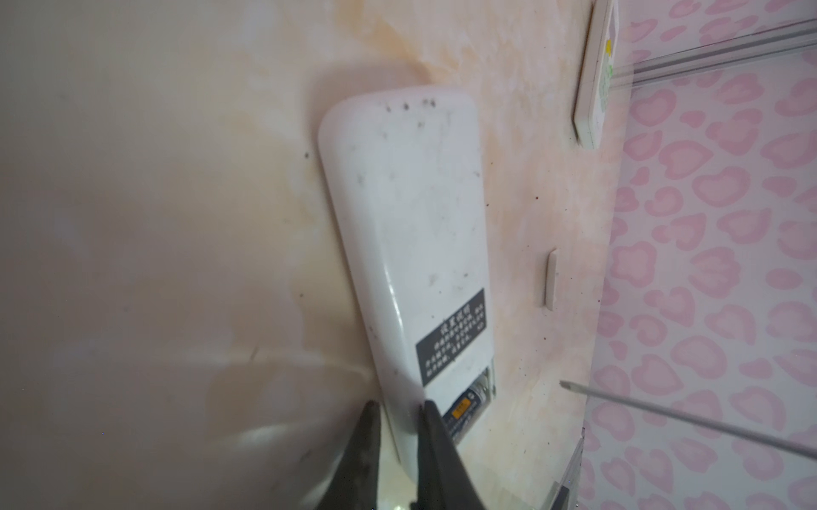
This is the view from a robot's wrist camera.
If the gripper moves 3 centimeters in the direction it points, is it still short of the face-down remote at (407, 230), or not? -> No
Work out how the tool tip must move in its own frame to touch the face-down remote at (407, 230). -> Right 0.3 centimeters, up 5.9 centimeters and forward 1.1 centimeters
